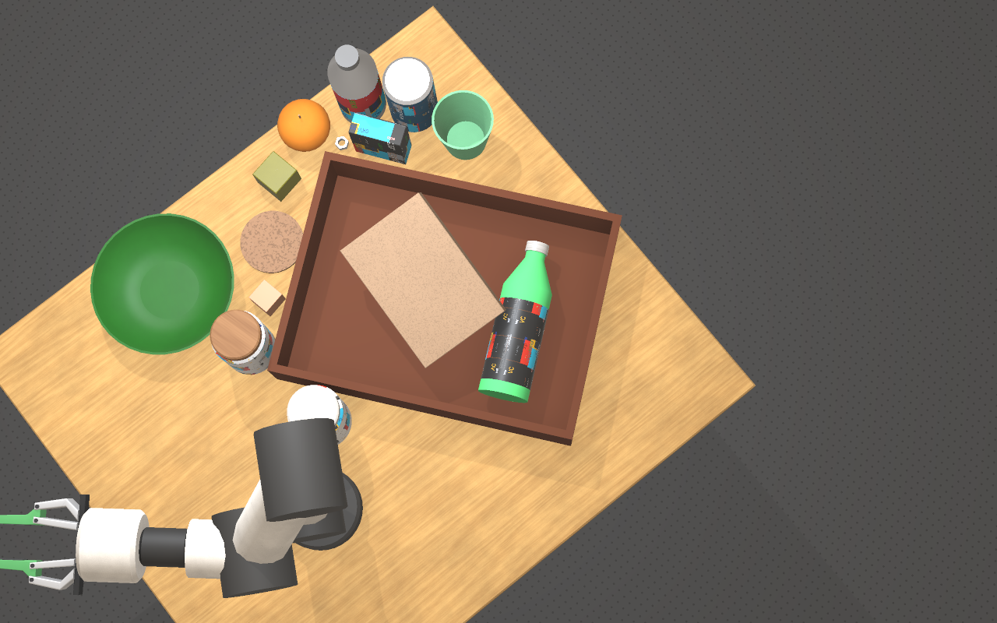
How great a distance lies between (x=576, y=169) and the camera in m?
2.771

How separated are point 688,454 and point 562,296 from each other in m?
0.748

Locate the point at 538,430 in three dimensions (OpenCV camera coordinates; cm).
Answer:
(5.1, 15.0, 190.7)

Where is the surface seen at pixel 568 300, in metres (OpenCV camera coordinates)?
(0.094, -0.015, 2.013)

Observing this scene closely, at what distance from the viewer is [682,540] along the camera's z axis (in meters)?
2.635

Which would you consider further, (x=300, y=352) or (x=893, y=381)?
(x=893, y=381)

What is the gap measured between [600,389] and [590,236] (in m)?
0.208

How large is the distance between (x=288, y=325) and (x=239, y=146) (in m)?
0.929

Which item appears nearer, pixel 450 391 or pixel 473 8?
pixel 450 391

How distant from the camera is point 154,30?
9.338 feet

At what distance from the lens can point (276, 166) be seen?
2.018 metres

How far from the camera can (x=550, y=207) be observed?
77.32 inches

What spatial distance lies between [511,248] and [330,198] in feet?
0.834

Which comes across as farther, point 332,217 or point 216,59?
point 216,59

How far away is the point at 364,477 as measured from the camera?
197.6 cm

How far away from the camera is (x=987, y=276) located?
271.3cm

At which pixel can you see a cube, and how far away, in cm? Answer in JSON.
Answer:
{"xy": [267, 297], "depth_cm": 199.4}

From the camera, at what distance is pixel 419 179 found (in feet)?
6.487
